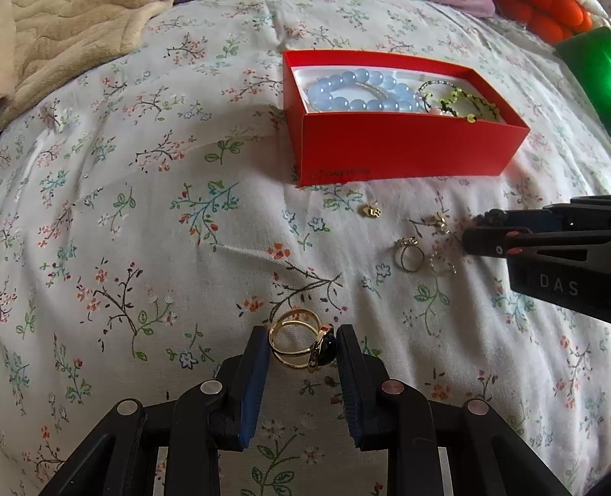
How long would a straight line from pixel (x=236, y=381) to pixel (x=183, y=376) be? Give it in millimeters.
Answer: ~63 mm
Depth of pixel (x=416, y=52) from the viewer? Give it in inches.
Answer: I'd estimate 10.9 in.
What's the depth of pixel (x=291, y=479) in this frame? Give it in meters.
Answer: The camera is 0.097 m from pixel (x=291, y=479).
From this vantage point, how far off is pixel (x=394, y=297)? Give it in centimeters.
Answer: Depth: 14.9 cm.
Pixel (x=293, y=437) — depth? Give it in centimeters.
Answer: Approximately 10.8 cm.
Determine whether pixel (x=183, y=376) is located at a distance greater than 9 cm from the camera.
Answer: Yep
